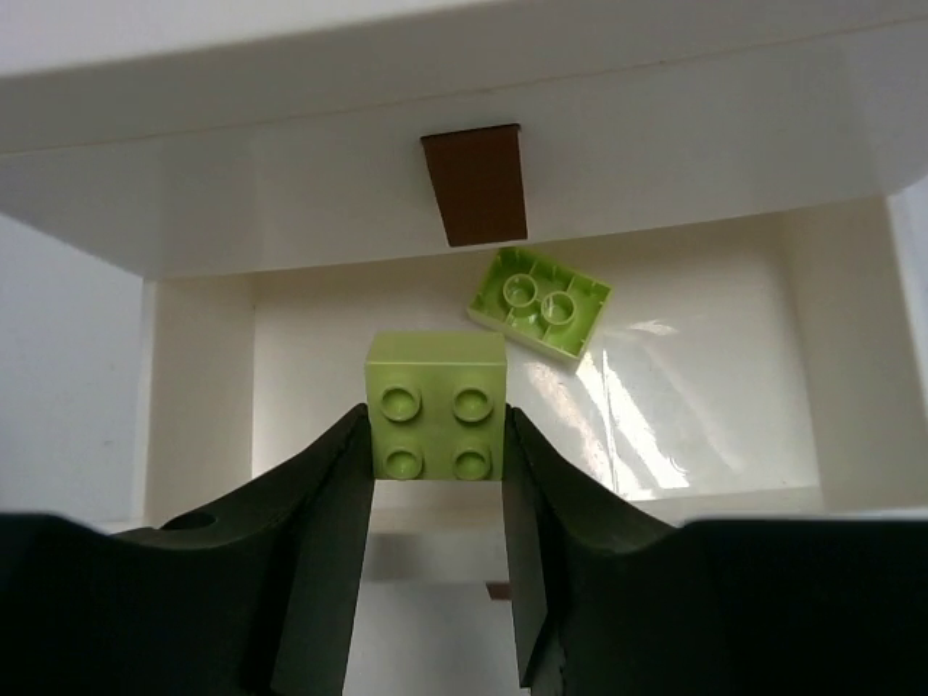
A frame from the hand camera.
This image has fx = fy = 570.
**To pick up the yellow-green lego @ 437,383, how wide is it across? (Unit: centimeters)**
About 3.2 centimetres across.

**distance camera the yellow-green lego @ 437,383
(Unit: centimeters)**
I'd say 12.9 centimetres.

